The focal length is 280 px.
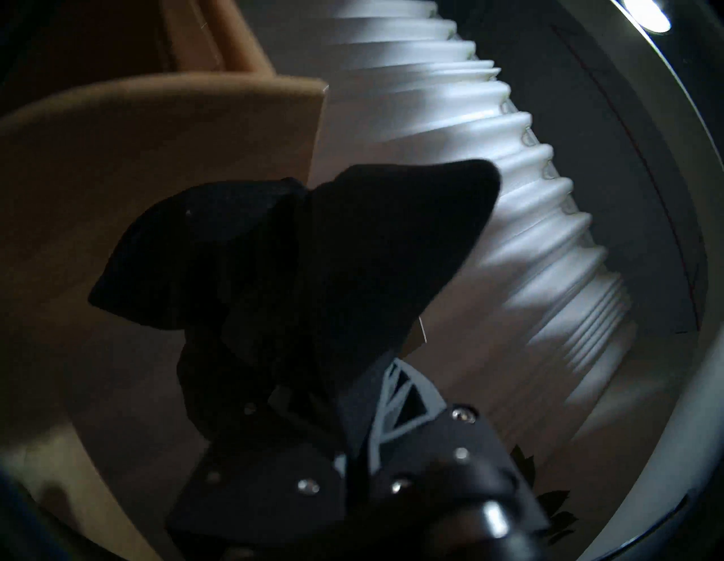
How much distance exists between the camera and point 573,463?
1.057m

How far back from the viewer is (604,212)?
150.9 centimetres

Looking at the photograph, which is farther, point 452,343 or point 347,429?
point 452,343

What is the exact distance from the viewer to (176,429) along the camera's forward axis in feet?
2.324

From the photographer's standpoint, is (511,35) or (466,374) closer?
(466,374)

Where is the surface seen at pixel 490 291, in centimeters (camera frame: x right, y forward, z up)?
(57.0, 115.1, -5.9)

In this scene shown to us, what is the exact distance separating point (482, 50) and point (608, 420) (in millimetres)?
2398

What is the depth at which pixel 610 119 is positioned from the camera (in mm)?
1287

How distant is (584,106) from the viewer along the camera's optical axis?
1.364 meters

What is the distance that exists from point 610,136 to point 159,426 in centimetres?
253.7

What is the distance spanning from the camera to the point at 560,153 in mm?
1578

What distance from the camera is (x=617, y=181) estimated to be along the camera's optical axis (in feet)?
4.587

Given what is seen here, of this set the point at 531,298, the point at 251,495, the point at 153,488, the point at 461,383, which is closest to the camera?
the point at 251,495

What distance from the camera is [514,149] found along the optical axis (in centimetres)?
144.7

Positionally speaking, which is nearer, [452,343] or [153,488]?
[153,488]

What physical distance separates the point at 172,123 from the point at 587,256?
6.288 feet

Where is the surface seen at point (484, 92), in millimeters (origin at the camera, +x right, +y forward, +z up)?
(725, 1426, 1067)

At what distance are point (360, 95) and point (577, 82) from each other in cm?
138.6

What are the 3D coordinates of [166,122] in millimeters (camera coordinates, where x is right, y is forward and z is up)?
(-90, 113, 73)

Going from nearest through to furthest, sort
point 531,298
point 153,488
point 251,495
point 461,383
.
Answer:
point 251,495 < point 153,488 < point 461,383 < point 531,298

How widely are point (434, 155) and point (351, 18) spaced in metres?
0.903

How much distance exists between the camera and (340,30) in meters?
1.212

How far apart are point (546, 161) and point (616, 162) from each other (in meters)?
0.462
